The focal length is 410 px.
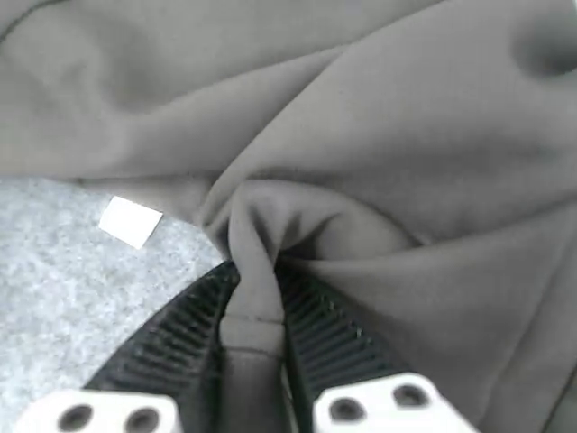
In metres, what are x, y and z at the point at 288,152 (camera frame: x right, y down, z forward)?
(0.002, -0.017, 0.117)

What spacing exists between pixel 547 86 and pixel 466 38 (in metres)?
0.03

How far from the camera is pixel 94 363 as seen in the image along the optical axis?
5.13 inches

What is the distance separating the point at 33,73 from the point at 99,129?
0.078ft

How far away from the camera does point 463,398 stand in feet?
0.44

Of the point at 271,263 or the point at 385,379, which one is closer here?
the point at 385,379

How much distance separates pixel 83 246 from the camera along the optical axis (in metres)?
0.12

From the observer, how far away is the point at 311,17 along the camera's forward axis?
11.7 centimetres

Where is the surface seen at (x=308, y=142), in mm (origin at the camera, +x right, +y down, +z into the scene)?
(7, -20, 117)

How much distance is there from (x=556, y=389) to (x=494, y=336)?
29 millimetres

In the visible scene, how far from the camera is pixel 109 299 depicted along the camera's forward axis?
5.01 inches

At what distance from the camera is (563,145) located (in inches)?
4.74

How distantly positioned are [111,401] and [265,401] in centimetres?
4.0

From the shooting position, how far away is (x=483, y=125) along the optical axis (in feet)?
0.39

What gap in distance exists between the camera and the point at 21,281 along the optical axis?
0.12 m

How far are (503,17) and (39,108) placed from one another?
5.13 inches

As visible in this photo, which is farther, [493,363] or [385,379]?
[493,363]

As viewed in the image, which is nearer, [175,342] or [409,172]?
[175,342]

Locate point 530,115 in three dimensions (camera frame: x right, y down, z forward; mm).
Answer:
(71, -27, 118)

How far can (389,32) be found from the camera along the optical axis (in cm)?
11.6

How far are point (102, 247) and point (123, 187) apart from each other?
20 millimetres
